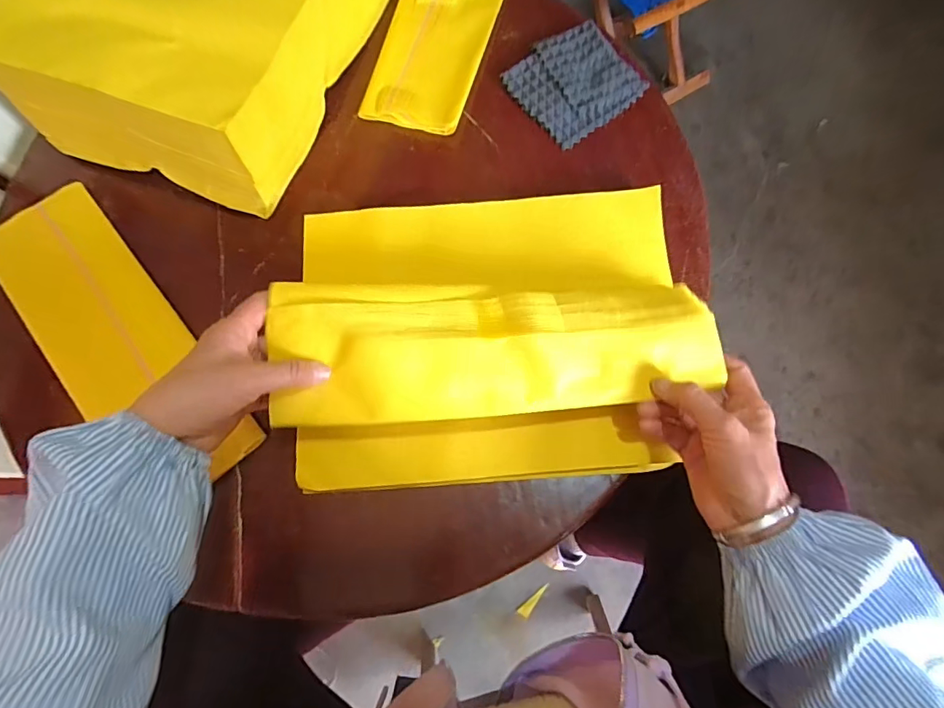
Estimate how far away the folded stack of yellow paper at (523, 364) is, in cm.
38.1
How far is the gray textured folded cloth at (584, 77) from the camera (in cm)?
53.0
